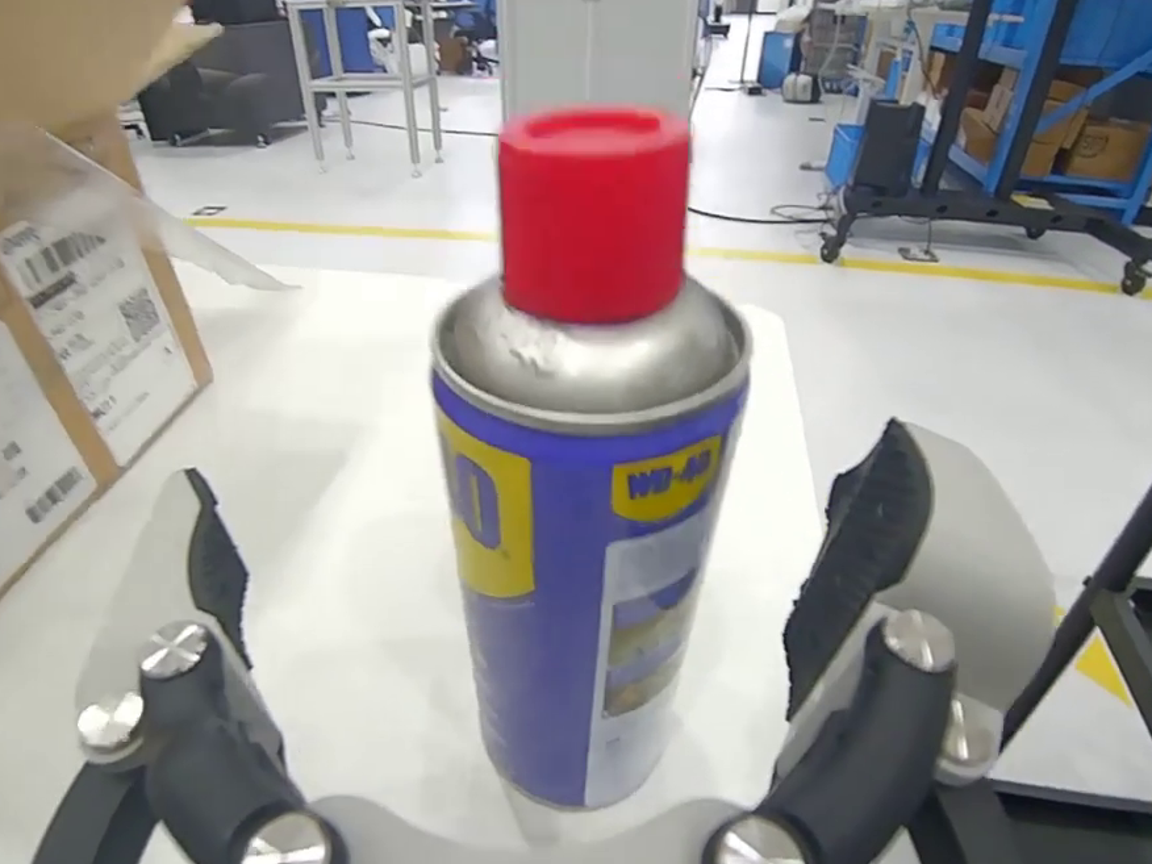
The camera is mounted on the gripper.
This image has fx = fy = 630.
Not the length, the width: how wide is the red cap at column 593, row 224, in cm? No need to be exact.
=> That'd be about 3 centimetres.
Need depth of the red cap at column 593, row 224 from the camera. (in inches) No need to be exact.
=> I'd say 4 inches.
